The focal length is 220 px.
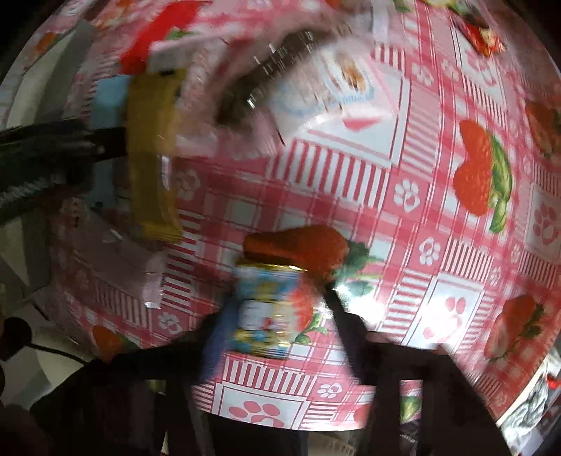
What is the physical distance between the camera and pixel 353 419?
0.14 meters

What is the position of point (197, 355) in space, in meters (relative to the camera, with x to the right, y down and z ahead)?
(-0.031, 0.042, 0.066)

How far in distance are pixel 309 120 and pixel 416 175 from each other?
6.7 cm

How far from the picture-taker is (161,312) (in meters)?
0.12

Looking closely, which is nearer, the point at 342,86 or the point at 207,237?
the point at 342,86

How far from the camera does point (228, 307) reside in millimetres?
98

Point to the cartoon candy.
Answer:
[267, 309]

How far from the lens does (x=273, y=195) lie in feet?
0.34

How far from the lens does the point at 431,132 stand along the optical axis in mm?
93

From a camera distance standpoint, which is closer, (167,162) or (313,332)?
(167,162)

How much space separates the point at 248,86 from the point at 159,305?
5.27 inches

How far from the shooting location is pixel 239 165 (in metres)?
0.10

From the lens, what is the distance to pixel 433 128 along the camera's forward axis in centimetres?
9.3

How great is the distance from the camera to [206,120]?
8.9 centimetres

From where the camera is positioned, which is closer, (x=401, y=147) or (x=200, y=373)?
(x=200, y=373)

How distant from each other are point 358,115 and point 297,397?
18.7 centimetres

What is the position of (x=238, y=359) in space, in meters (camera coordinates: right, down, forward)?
(-0.029, 0.078, 0.123)

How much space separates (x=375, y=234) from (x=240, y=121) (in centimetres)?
8.9
